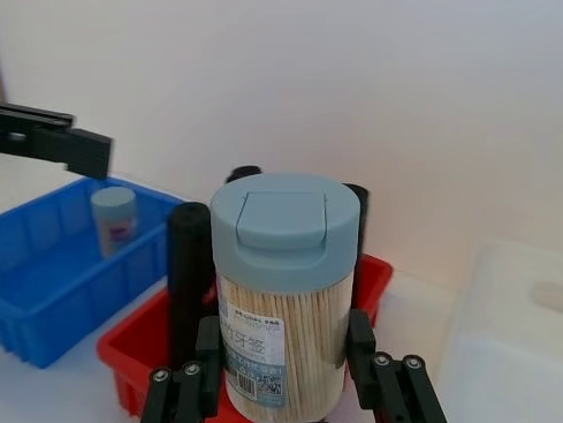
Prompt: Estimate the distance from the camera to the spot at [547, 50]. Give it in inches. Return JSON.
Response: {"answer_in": 15.9}

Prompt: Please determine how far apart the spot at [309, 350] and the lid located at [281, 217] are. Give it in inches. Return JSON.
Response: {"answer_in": 1.7}

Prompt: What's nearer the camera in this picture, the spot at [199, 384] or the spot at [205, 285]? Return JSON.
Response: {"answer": "spot at [199, 384]"}

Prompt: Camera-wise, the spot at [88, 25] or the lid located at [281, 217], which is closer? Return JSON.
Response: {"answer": "lid located at [281, 217]"}

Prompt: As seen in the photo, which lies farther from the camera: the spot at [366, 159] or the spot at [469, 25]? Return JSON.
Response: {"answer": "spot at [366, 159]"}

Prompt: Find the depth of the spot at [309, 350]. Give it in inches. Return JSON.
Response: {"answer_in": 5.6}

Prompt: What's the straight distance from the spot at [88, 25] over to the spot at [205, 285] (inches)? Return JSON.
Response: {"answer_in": 20.0}

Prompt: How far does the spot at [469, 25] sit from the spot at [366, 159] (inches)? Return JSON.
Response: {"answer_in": 7.0}

